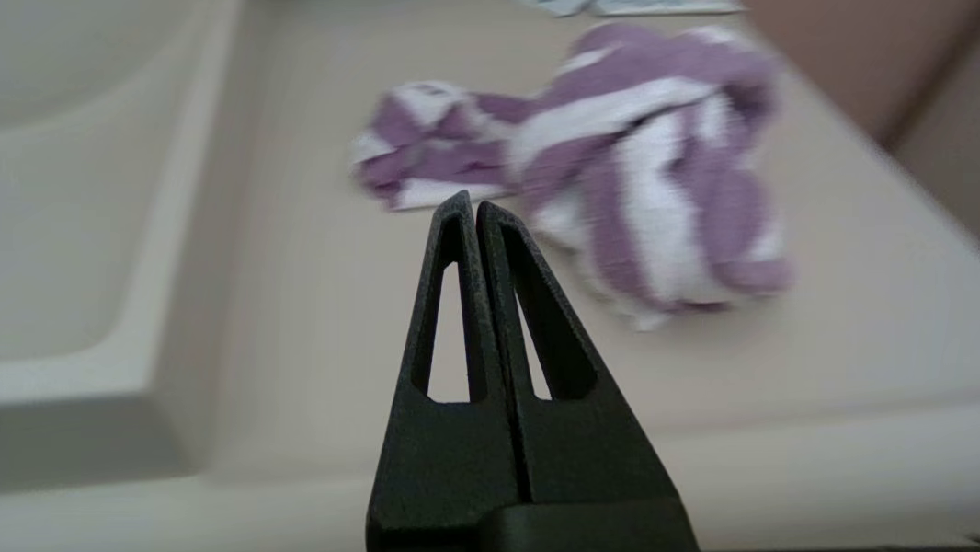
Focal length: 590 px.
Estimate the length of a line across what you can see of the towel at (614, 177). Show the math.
Physical span ~ 18.2 cm
Edge pixels: (375, 197), (752, 166)
Apparent span = sqrt((752 - 375)**2 + (197 - 166)**2) = 378 px
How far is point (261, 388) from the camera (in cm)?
24.4
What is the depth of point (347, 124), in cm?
36.5
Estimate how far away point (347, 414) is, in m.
0.236
